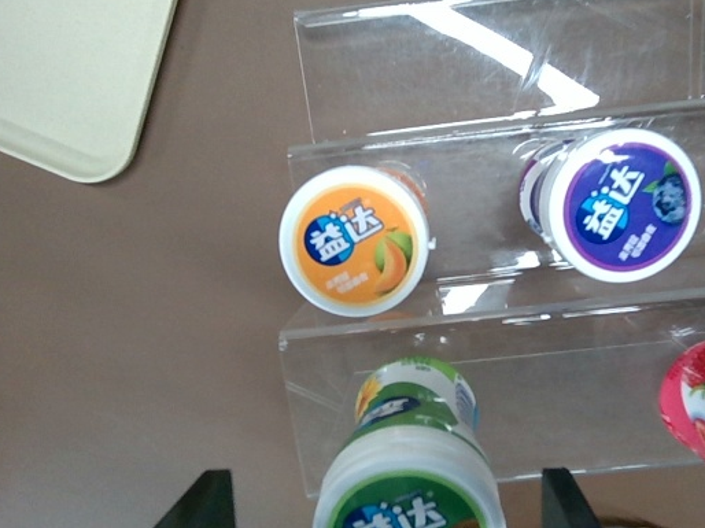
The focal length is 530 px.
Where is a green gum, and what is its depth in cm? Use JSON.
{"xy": [409, 519], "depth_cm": 14.7}
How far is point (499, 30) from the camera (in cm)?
33.0
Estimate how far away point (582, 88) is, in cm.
33.6
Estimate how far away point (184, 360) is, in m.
0.383
